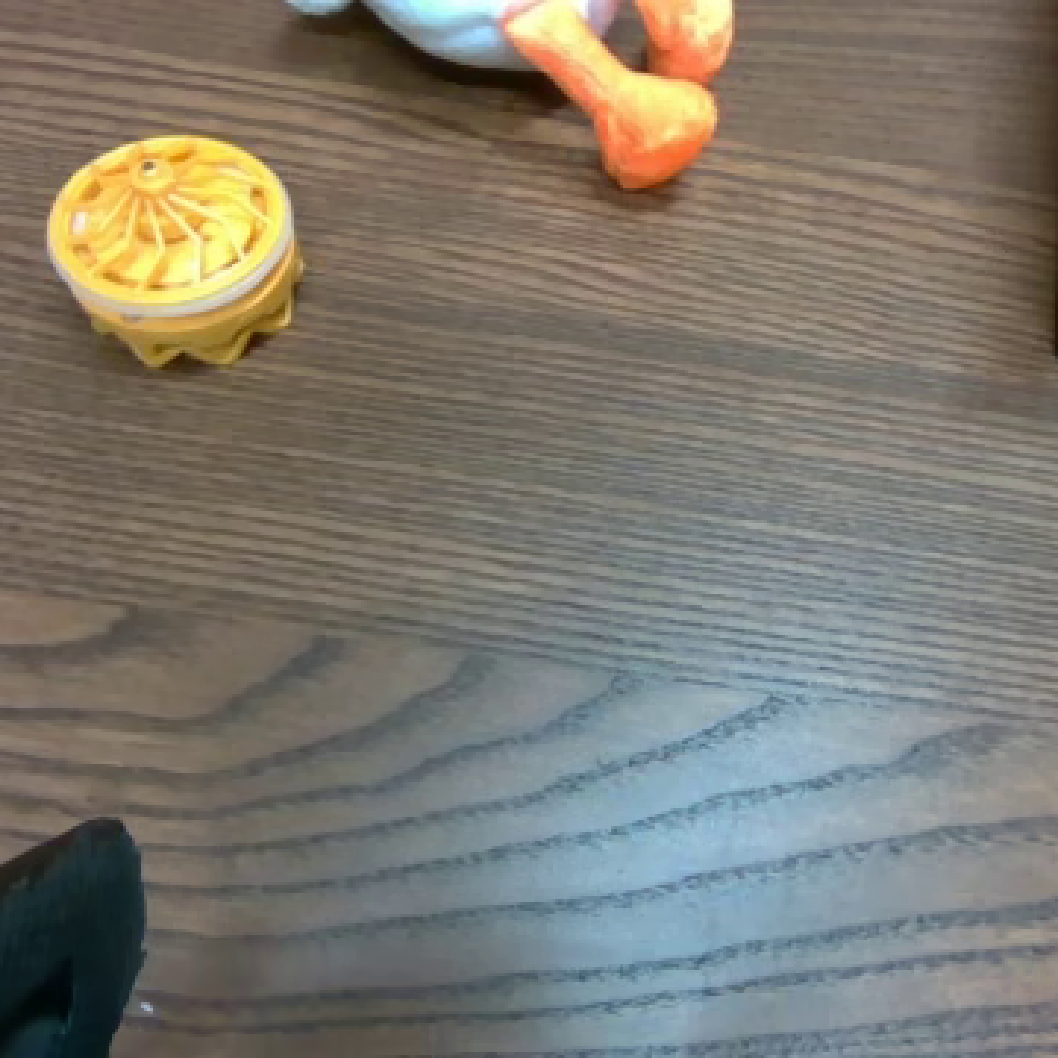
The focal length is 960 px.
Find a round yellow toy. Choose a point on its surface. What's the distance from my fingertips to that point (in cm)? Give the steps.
Where the fingertips would meet: pixel (603, 870), depth ≈ 9.5 cm
Round yellow toy: pixel (174, 251), depth ≈ 20.2 cm
Forward = object depth − fingertip depth = 20.2 − 9.5 = 10.7 cm
Right of the fingertips ≈ -9.2 cm
Down from the fingertips ≈ -9.3 cm
Distance = √(forward² + right² + down²) = √(10.7² + (-9.2)² + (-9.3)²) = 16.9 cm
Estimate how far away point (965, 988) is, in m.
0.179
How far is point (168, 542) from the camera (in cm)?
20.0
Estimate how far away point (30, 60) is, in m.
0.257
